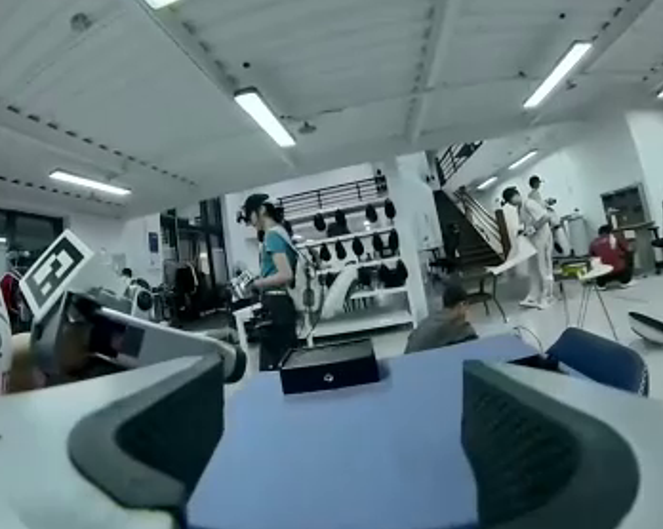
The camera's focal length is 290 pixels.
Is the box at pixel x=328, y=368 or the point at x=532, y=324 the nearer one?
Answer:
box at pixel x=328, y=368
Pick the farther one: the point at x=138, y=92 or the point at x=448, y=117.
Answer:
point at x=448, y=117
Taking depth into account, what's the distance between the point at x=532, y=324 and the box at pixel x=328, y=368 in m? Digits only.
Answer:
3.08
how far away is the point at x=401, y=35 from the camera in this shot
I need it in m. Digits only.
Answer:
1.86
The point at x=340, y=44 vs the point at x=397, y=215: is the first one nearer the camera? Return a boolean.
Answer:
true
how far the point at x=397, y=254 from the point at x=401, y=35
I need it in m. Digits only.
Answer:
2.74
